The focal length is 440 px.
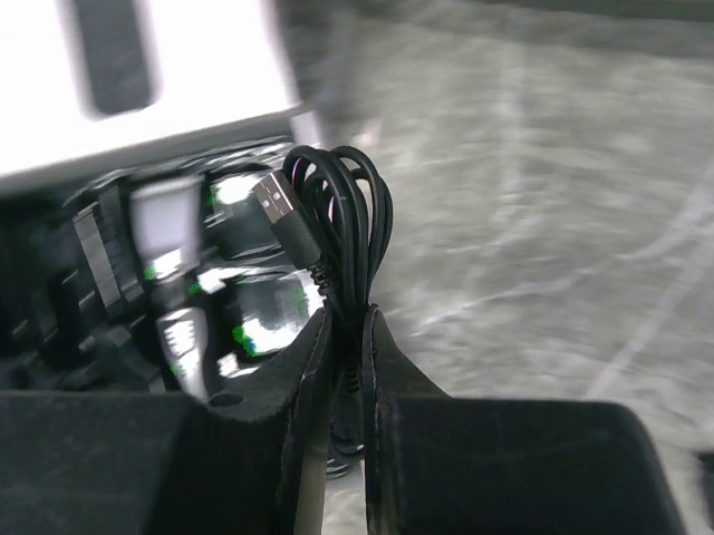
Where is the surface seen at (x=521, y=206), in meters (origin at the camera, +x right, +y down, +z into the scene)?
(0.097, -0.036, 0.273)

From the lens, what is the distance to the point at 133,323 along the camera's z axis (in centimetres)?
26.0

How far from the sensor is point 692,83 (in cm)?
25.5

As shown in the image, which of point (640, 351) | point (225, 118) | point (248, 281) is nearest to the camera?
point (225, 118)

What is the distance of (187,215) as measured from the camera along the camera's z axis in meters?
0.26

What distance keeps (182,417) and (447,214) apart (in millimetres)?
253

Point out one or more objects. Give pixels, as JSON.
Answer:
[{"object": "coiled black USB cable", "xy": [341, 223]}]

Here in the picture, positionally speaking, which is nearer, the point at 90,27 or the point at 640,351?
the point at 90,27

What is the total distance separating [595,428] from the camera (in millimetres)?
32

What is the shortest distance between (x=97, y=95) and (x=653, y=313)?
348 mm

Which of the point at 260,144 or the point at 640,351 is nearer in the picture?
the point at 260,144

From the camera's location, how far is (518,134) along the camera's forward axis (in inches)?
10.60

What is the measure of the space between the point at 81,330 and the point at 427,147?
242 mm

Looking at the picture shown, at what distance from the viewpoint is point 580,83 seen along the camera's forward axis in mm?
262

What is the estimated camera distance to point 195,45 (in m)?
0.23

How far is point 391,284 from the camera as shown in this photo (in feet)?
0.94

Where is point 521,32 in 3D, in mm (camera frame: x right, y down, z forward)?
(94, -141, 263)

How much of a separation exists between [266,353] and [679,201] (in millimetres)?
262
